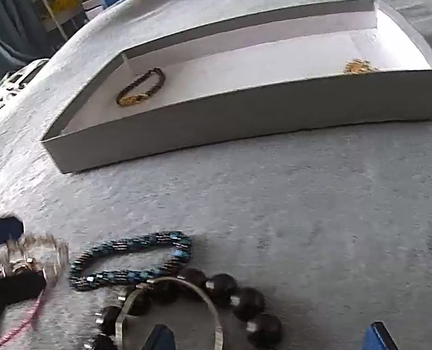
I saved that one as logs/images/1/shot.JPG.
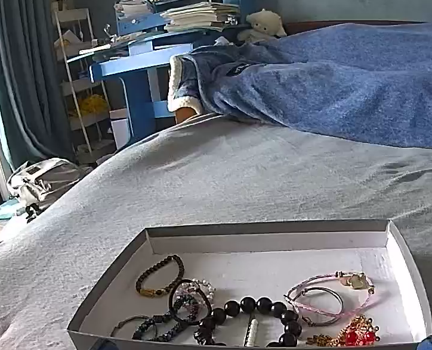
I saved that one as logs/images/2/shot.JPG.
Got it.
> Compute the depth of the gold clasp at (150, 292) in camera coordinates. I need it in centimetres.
35.9cm
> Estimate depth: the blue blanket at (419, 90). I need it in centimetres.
82.0cm
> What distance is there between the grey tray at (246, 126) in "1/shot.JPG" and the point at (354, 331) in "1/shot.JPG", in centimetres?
14.9cm
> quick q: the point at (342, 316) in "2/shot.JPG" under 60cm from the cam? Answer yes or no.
Yes
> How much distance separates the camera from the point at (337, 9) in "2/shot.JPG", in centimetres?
156.8cm
